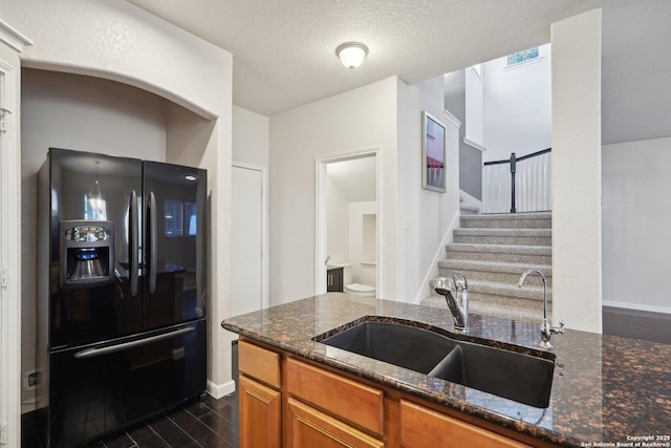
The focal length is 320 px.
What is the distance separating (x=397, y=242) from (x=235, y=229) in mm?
1969

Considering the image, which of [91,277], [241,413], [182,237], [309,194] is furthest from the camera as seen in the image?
[309,194]

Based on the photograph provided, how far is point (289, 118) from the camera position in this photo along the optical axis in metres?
4.01

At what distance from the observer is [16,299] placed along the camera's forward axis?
66.0 inches

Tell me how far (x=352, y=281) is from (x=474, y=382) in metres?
4.53

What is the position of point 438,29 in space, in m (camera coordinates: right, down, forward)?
(0.77, -1.45, 2.39)

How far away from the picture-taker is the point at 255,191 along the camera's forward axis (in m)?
4.09

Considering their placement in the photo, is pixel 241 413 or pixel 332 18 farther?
pixel 332 18

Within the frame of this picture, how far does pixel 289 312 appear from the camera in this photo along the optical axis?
169cm

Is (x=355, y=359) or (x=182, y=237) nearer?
(x=355, y=359)

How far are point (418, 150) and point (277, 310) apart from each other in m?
2.48

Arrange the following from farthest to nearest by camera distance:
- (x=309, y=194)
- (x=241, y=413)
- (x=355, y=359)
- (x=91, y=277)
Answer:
(x=309, y=194)
(x=91, y=277)
(x=241, y=413)
(x=355, y=359)

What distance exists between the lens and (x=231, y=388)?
8.53 feet

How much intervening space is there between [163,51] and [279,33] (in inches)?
33.2

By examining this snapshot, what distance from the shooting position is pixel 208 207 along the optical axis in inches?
103

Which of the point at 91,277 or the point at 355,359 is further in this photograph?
the point at 91,277

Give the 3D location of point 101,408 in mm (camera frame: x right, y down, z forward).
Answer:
(-1423, 1120, 1943)

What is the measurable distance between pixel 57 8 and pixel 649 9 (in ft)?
12.2

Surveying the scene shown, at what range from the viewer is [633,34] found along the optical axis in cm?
245

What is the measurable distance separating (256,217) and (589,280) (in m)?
3.39

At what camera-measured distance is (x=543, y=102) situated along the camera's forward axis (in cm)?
568

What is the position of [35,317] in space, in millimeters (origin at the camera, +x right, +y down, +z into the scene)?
(-2144, 666, 2285)

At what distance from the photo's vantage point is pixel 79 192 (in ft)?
6.16
